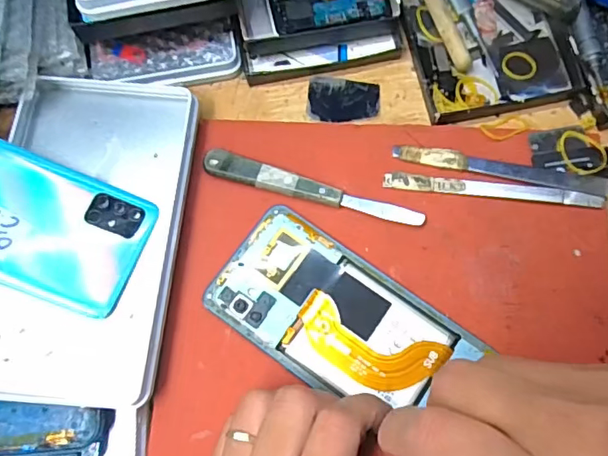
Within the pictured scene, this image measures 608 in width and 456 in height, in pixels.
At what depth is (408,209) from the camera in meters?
0.302

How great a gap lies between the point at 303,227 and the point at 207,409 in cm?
11.2

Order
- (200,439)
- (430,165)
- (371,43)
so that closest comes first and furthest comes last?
(200,439)
(430,165)
(371,43)

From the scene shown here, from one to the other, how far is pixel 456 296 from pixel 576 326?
6.8 cm

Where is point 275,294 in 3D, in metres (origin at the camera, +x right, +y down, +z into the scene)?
(-0.016, 0.037, 0.291)

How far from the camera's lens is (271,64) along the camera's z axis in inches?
13.40

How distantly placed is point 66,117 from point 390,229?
203 millimetres

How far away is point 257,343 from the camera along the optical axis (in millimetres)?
287

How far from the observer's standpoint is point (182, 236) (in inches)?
12.10

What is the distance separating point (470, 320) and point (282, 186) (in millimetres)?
132

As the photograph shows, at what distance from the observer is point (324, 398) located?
0.789 feet

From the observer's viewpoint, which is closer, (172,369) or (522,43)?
(172,369)

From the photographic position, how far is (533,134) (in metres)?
0.314

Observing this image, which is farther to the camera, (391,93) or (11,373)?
(391,93)

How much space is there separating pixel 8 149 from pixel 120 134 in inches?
2.28

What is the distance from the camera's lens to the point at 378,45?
1.118 ft

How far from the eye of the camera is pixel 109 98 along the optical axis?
31.7 cm

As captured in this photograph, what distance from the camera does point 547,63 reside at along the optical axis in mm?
327

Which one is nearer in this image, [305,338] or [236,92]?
[305,338]

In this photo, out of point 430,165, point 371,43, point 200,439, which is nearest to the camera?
point 200,439

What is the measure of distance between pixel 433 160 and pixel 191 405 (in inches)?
7.72

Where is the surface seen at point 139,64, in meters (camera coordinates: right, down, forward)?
(-0.101, -0.101, 0.327)

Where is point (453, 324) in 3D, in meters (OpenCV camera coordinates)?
(0.082, 0.053, 0.281)
